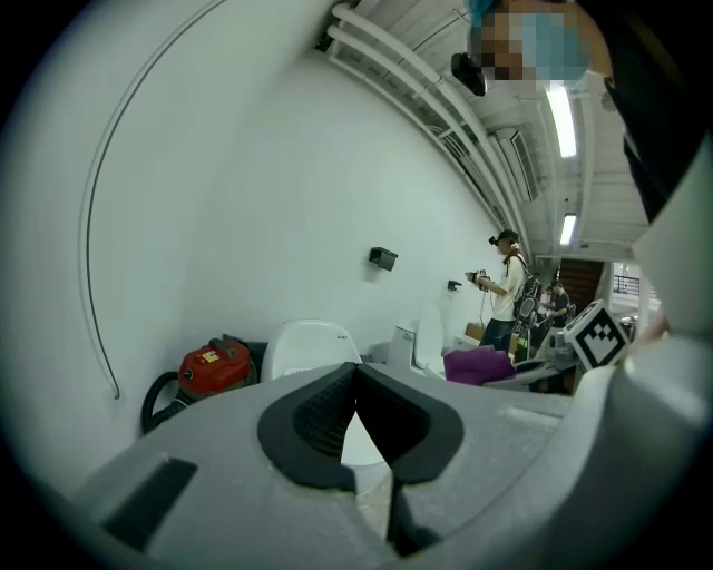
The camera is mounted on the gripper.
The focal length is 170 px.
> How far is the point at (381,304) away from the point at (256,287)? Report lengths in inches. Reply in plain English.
Between the point at (381,304) and the point at (256,287), the distance is 34.4 inches.
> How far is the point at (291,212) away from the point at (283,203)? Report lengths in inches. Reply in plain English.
Between the point at (291,212) and the point at (283,203), the distance is 2.6 inches.
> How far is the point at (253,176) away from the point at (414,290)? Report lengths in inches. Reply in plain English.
Between the point at (253,176) and the point at (414,290), the distance is 57.5 inches.
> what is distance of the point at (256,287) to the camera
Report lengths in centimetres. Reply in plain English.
The z-distance from the camera to the point at (256,287) is 82.9 centimetres.
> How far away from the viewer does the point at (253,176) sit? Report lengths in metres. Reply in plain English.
In camera coordinates, the point at (253,176) has a depth of 0.733 metres.
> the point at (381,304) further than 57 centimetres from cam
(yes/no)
Yes.
